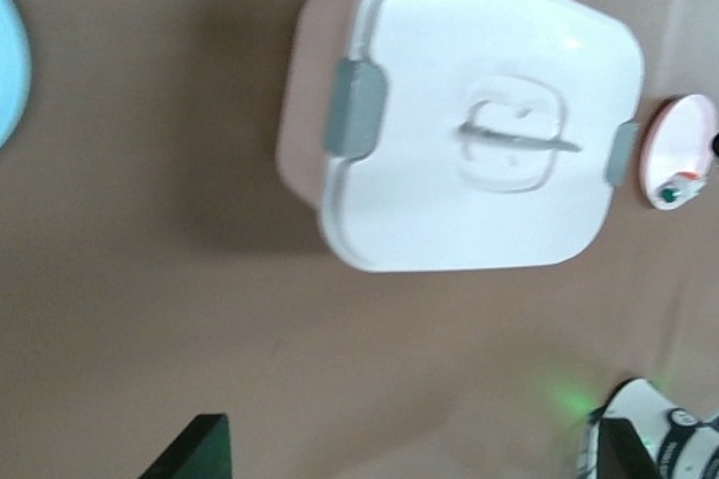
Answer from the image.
**Question:** I need to line up with the box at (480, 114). How far sideways?
**Answer:** 32 mm to the right

**Question:** In this wrist-cam shot, should you move up or down to point straight at the box?
**Answer:** Up

